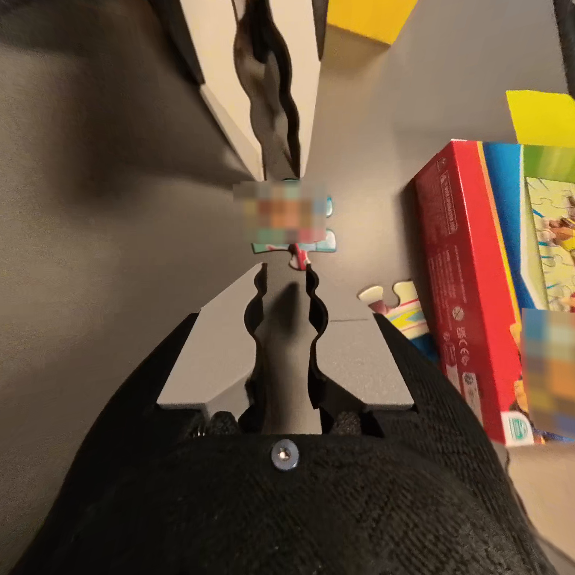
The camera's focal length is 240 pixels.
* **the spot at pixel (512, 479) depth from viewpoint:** 6.1 in
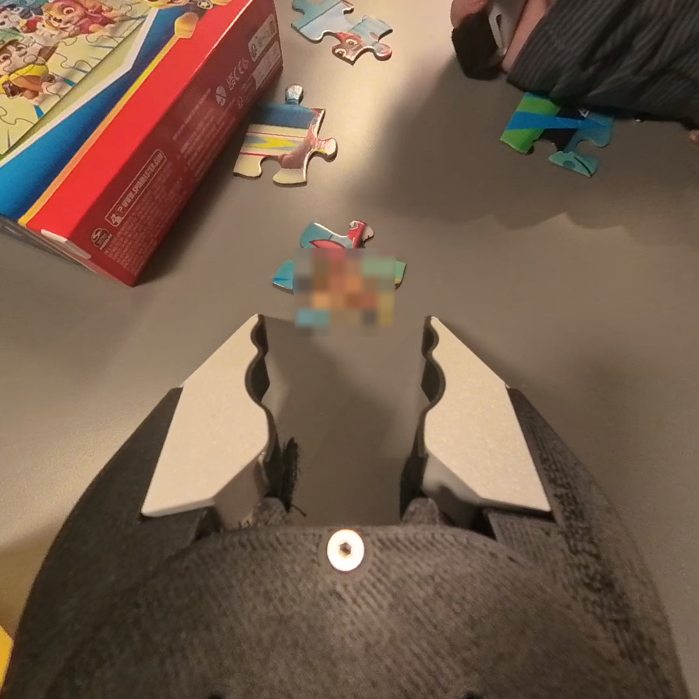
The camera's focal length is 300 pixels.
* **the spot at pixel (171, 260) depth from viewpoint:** 6.3 in
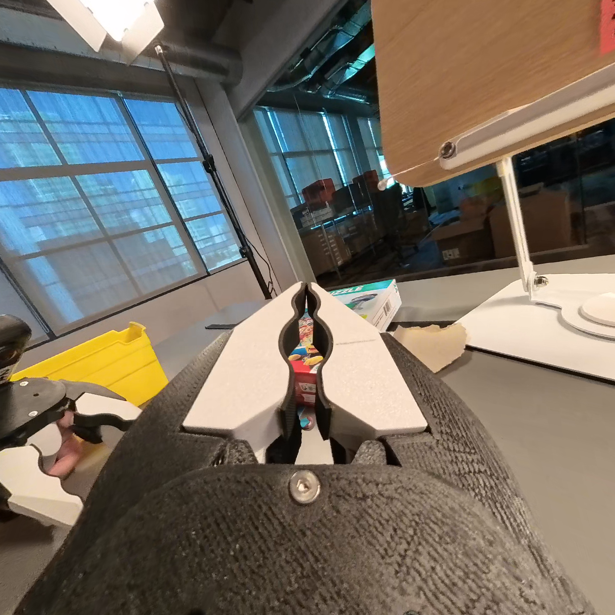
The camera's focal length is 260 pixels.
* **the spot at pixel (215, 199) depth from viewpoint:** 134.1 in
